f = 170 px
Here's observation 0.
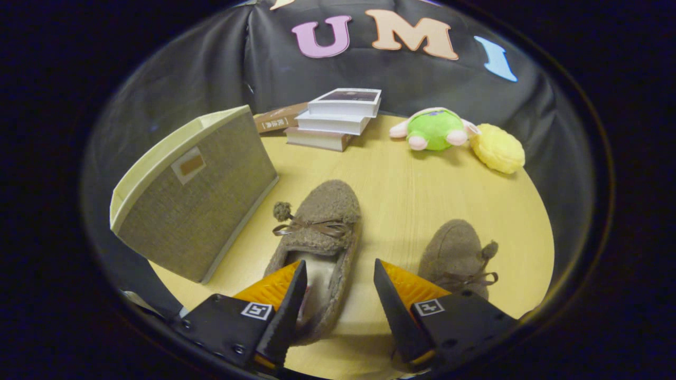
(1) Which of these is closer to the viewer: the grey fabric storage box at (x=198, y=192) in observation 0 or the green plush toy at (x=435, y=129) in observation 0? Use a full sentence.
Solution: Depth-wise, of the grey fabric storage box at (x=198, y=192) in observation 0 and the green plush toy at (x=435, y=129) in observation 0, the nearer is the grey fabric storage box.
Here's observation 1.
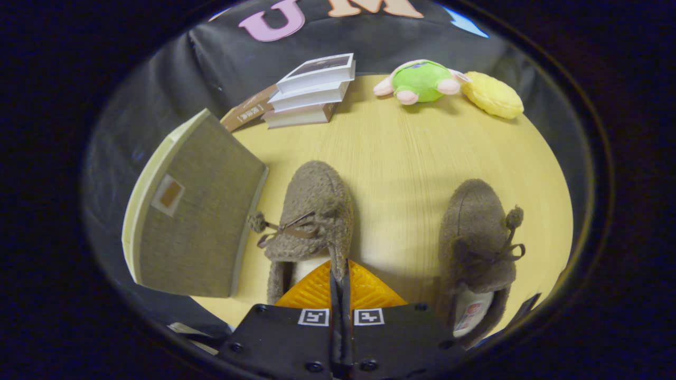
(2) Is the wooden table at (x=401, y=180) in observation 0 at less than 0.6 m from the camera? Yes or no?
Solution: yes
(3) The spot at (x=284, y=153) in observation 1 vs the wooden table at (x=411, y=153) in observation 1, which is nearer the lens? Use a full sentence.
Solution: In the comparison between the spot at (x=284, y=153) in observation 1 and the wooden table at (x=411, y=153) in observation 1, the closer to the camera is the wooden table at (x=411, y=153) in observation 1.
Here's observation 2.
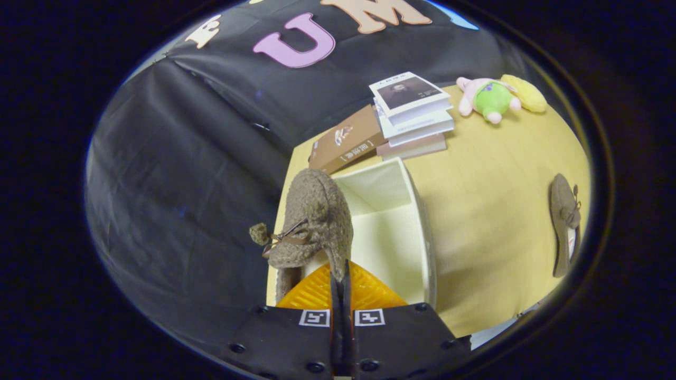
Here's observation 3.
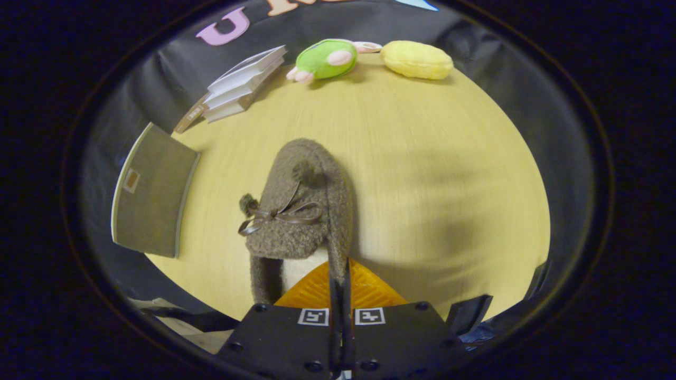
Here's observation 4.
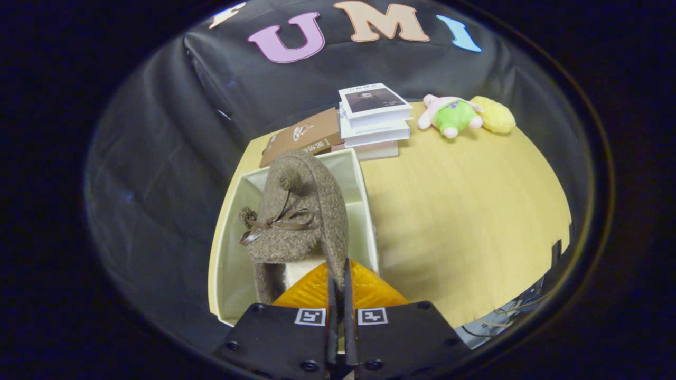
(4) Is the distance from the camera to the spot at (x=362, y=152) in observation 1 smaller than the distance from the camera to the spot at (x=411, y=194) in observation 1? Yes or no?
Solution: no
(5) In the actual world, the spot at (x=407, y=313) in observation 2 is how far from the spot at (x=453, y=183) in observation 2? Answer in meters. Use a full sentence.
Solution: A string stretched from the spot at (x=407, y=313) in observation 2 to the spot at (x=453, y=183) in observation 2 would measure 0.329 m.
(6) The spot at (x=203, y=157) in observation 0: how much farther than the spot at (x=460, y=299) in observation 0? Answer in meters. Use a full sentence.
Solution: The spot at (x=203, y=157) in observation 0 is farther from the camera than the spot at (x=460, y=299) in observation 0 by 0.097 m.
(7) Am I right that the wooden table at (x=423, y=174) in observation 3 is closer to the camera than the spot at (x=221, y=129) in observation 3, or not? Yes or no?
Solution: yes
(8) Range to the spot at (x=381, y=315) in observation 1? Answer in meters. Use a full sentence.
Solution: The camera's distance to the spot at (x=381, y=315) in observation 1 comes out to 0.063 m.
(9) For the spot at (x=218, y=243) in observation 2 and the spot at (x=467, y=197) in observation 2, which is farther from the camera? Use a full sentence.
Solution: For the spot at (x=218, y=243) in observation 2 versus the spot at (x=467, y=197) in observation 2, the deeper object is the spot at (x=218, y=243) in observation 2.
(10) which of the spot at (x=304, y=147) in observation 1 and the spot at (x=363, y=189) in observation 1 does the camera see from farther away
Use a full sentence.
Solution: Checking the spot at (x=304, y=147) in observation 1 against the spot at (x=363, y=189) in observation 1, the farther from the camera turns out to be the spot at (x=304, y=147) in observation 1.
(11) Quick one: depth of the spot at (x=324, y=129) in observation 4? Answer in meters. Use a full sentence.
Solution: Seen from the camera, the spot at (x=324, y=129) in observation 4 lies at a depth of 0.447 m.
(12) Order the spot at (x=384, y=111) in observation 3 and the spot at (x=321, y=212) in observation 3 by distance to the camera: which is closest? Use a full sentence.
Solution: Depth-wise, of the spot at (x=384, y=111) in observation 3 and the spot at (x=321, y=212) in observation 3, the nearer is the spot at (x=321, y=212) in observation 3.
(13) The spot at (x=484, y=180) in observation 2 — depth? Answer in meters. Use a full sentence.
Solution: The spot at (x=484, y=180) in observation 2 lies at roughly 0.265 m from the camera.
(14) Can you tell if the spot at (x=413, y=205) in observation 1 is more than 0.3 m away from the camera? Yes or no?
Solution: no
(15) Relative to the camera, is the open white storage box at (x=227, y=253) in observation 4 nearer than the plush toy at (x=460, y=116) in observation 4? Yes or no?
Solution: yes
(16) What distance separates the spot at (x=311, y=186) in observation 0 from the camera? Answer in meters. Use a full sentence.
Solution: Seen from the camera, the spot at (x=311, y=186) in observation 0 lies at a depth of 0.310 m.
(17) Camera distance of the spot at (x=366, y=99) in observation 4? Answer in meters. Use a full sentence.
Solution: The distance from the camera to the spot at (x=366, y=99) in observation 4 is 0.439 m.
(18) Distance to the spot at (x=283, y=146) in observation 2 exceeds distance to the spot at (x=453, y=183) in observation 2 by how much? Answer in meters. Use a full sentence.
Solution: Relative to the spot at (x=453, y=183) in observation 2, the spot at (x=283, y=146) in observation 2 is further back by 0.618 m.
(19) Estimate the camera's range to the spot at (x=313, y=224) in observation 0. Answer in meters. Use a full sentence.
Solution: The depth of the spot at (x=313, y=224) in observation 0 is 0.172 m.
